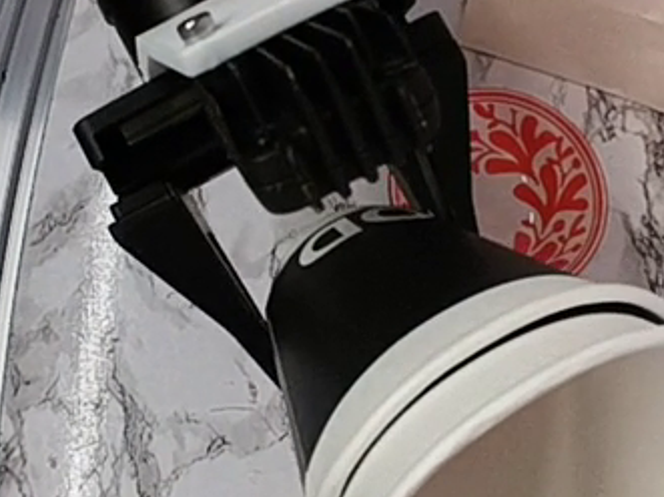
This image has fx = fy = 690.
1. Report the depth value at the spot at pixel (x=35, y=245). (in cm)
about 38.7 centimetres
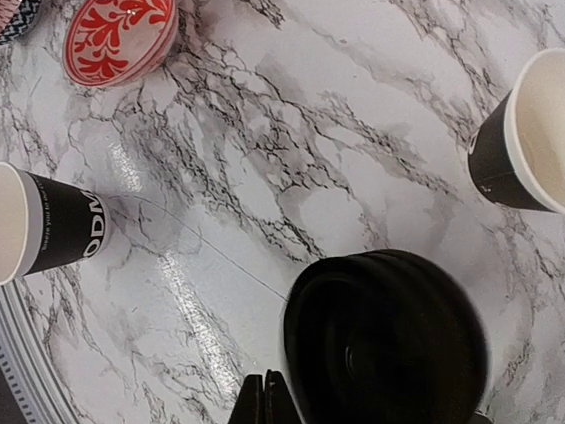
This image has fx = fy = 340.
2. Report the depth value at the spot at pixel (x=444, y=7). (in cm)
about 24.2 centimetres
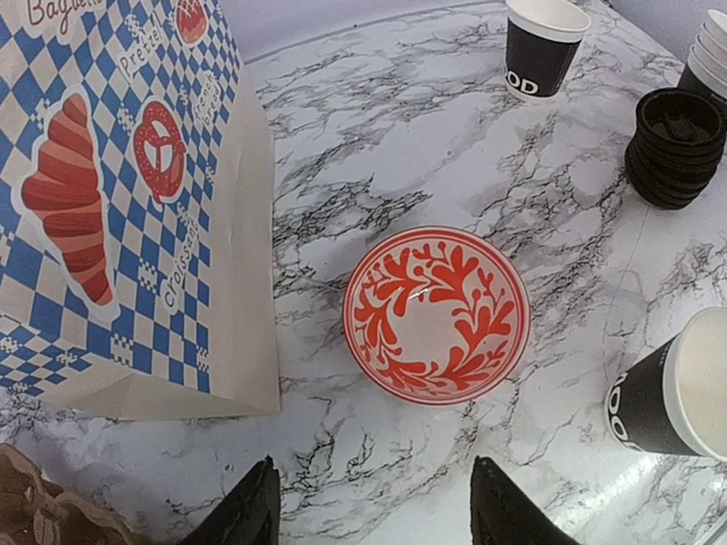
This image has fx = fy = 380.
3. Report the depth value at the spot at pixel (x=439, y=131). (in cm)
about 36.6 centimetres
